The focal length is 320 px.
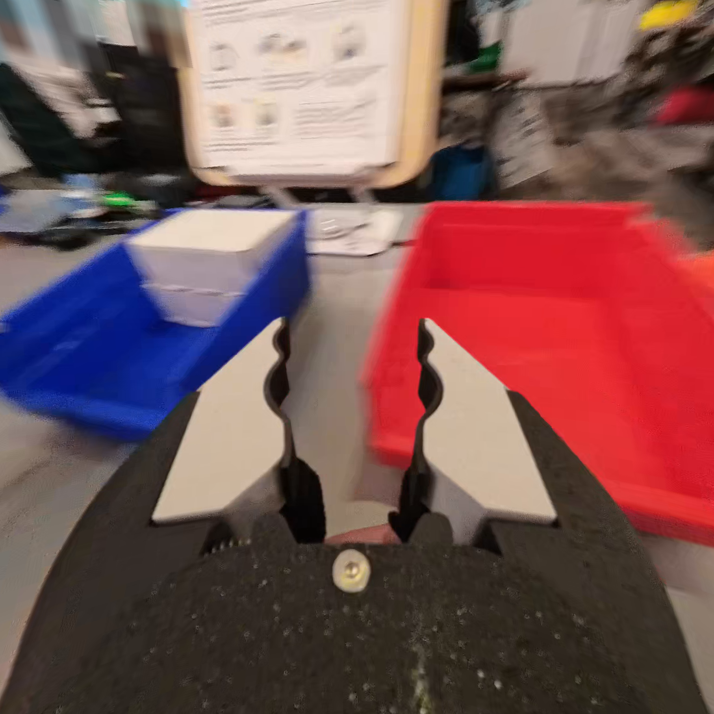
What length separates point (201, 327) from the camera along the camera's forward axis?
0.411m

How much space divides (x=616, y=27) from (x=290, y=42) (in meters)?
5.398

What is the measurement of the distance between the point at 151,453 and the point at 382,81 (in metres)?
0.474

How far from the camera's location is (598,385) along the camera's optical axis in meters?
0.290

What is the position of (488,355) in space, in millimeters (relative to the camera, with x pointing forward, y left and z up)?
(328, -136, 2)

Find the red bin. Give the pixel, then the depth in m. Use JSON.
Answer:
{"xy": [572, 342], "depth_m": 0.329}

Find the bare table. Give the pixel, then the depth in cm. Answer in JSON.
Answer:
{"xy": [335, 301], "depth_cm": 42.6}

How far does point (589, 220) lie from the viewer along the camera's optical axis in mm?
330

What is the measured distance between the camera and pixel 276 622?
0.045 meters

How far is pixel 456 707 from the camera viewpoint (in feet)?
0.126

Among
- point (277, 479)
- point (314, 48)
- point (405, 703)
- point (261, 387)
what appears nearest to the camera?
point (405, 703)

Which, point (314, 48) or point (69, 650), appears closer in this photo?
point (69, 650)

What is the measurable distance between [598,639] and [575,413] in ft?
0.908

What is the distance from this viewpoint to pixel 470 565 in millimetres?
51

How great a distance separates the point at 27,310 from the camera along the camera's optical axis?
0.295 meters

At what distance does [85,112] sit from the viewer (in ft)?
7.394

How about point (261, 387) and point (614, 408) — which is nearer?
point (261, 387)

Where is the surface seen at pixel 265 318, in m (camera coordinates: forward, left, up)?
(0.324, 0.094, 0.040)

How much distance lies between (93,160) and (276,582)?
3.262 m
